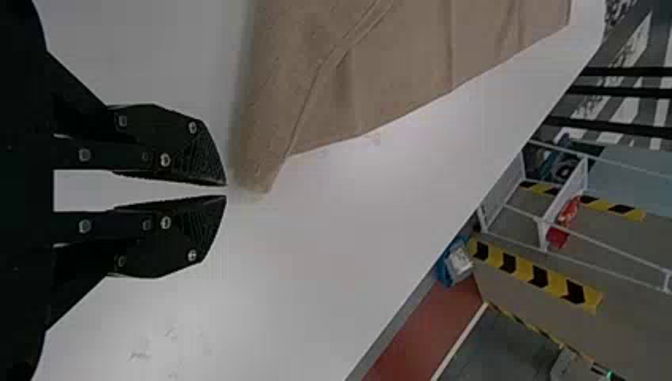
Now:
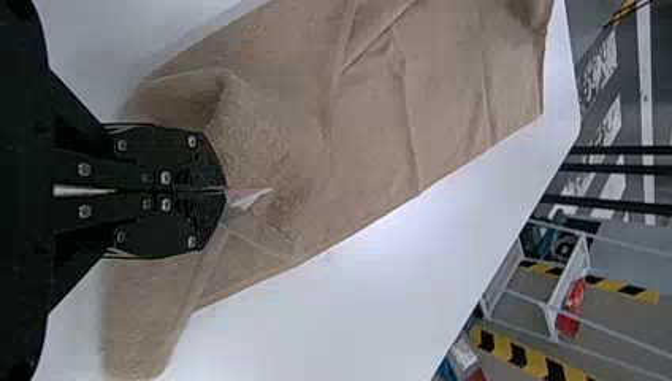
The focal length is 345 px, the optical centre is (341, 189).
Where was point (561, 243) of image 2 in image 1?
[562, 166]
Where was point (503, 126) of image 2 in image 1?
[530, 32]
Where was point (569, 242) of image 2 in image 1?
[570, 165]
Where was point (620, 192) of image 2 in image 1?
[631, 117]
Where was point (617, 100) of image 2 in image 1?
[647, 19]
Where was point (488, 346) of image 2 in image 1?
[483, 255]
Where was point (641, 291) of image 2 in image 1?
[629, 210]
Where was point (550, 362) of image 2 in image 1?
[536, 268]
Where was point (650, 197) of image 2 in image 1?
[660, 122]
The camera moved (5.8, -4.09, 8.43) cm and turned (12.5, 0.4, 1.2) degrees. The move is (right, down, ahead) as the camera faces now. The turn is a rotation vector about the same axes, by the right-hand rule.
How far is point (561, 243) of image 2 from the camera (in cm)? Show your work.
Match in image 1: (562, 166)
Lens distortion: small
With the camera's turn undone = (562, 166) rotated by (-12.5, -0.4, -1.2) degrees = (561, 237)
Shift in y = 237 − 243 = -6 px, too small to triangulate
Estimated depth ≈ 243.8 cm
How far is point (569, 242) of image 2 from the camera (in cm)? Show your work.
Match in image 1: (570, 165)
Lens distortion: small
With the camera's turn undone = (570, 165) rotated by (-12.5, -0.4, -1.2) degrees = (568, 236)
Shift in y = 236 − 242 = -6 px, too small to triangulate
Estimated depth ≈ 241.8 cm
